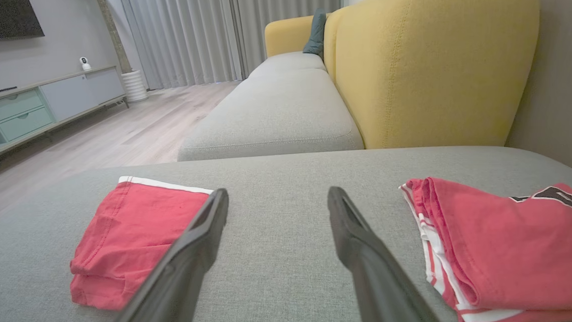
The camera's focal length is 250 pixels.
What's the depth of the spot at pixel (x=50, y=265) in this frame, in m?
around 0.298m
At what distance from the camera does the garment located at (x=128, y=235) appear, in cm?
around 26.7cm
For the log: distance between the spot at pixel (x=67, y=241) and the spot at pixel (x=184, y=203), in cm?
around 20.1cm
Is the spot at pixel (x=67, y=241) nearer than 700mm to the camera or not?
yes
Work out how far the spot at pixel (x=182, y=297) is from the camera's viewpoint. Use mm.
around 61mm
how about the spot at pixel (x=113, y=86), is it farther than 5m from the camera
no
